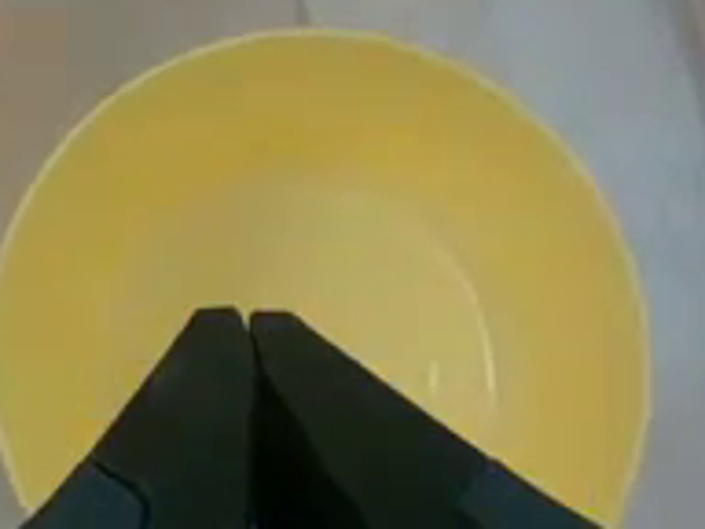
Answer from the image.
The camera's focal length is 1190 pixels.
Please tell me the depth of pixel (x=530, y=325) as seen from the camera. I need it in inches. About 9.9 inches.
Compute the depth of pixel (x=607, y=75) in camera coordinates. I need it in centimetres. Somewhere near 28.3 centimetres.
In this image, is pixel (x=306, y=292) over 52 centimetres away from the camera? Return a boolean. False
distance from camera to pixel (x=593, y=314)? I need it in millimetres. Estimated at 233 millimetres.
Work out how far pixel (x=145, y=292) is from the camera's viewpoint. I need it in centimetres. 25.9 centimetres.
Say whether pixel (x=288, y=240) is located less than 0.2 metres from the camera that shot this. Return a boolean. False
